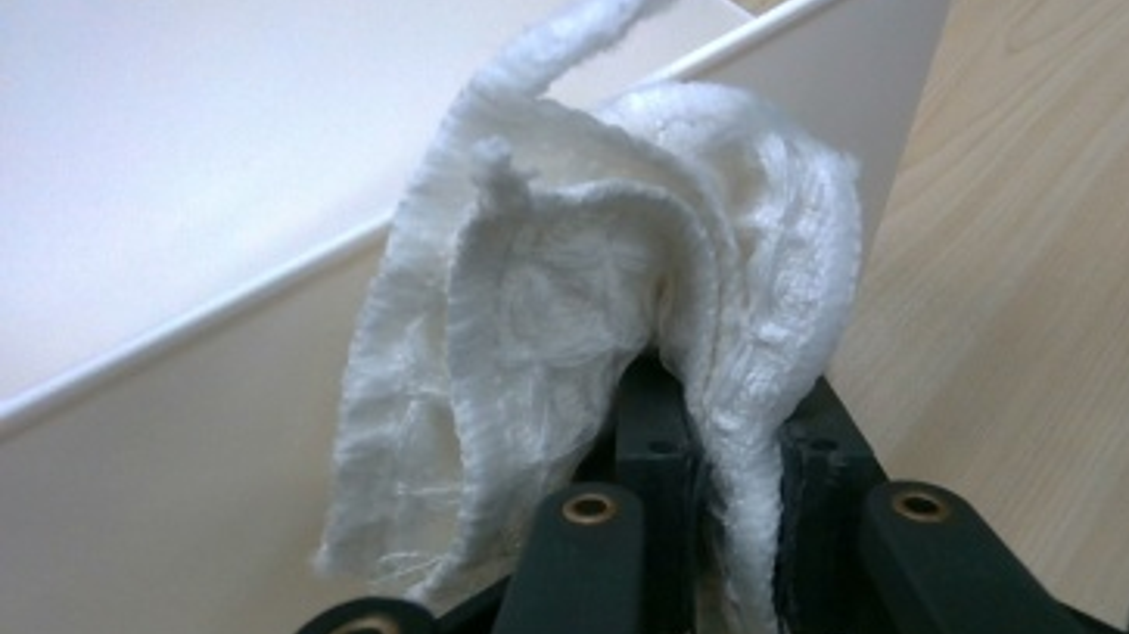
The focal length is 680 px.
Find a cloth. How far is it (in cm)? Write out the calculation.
Position in the image: (623, 337)
Opposite edges: (351, 349), (833, 352)
Apparent span = √((833 − 351)² + (352 − 349)²) = 482 px
True span ≈ 6.3 cm
Depth = focal length × true span / apparent span = 680 × 6.3 / 482 = 8.9 cm
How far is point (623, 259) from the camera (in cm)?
8.8
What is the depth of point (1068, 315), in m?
0.229
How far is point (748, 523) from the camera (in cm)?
8.2
